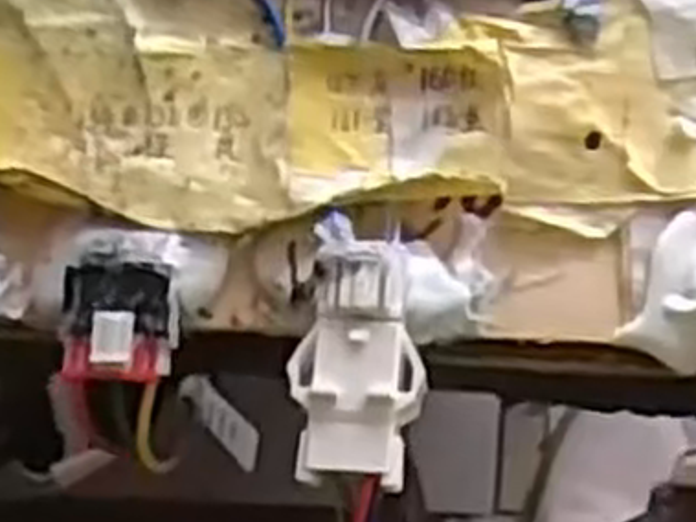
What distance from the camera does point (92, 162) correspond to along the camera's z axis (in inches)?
11.79

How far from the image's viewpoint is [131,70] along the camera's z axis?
0.305 meters

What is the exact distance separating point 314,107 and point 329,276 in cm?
4.2

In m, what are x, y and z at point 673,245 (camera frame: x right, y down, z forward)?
(0.068, -0.003, 0.288)

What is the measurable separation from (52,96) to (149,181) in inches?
1.17

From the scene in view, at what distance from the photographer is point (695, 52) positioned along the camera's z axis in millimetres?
297

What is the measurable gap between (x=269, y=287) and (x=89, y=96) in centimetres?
5.8

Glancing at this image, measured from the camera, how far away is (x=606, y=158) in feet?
0.968

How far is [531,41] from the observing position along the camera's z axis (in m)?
0.299

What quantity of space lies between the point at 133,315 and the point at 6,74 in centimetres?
6.4

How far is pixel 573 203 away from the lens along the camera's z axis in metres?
0.294

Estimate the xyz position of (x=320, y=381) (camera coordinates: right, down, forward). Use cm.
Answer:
(-0.5, 2.3, 26.9)

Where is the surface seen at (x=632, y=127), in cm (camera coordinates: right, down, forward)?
(6.1, -2.9, 29.5)

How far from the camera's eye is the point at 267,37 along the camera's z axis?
308 mm

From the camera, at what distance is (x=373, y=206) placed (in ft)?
0.947

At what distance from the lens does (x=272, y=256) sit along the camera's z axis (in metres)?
0.292

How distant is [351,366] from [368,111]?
2.30 inches

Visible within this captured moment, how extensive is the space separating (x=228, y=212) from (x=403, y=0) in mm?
61
